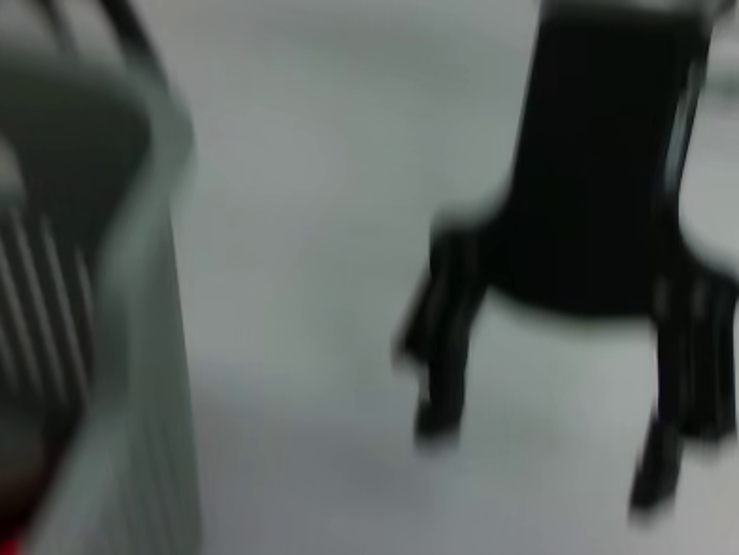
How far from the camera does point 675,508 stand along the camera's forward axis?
0.432 metres

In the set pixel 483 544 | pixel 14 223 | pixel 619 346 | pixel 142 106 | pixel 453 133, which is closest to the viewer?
pixel 142 106

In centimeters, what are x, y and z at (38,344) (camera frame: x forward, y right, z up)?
(39.6, -11.5, -2.3)

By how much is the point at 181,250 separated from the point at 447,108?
0.164 m

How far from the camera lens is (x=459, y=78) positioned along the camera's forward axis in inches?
24.21

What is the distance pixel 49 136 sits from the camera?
1.014 feet

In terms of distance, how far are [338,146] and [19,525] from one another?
253 mm

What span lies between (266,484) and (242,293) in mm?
100

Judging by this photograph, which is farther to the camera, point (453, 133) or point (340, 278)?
point (453, 133)

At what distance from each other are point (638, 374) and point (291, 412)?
143 millimetres

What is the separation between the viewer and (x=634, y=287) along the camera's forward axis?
1.067 ft

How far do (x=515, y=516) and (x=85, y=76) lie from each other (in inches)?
9.15

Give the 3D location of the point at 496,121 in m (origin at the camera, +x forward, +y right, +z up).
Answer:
(0.589, 0.065, 0.080)

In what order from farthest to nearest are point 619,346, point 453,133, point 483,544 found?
point 453,133 > point 619,346 > point 483,544

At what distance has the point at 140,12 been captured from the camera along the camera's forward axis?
0.659 meters

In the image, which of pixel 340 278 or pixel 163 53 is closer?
pixel 340 278

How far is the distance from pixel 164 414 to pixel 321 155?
0.948 ft

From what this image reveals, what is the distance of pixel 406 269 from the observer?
516mm

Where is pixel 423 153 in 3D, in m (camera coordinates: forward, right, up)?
(0.571, 0.027, 0.062)

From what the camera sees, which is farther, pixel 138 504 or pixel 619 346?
pixel 619 346

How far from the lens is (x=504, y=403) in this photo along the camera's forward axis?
0.465 metres

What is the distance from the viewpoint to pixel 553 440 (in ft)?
1.485

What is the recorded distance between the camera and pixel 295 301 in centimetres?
50.2
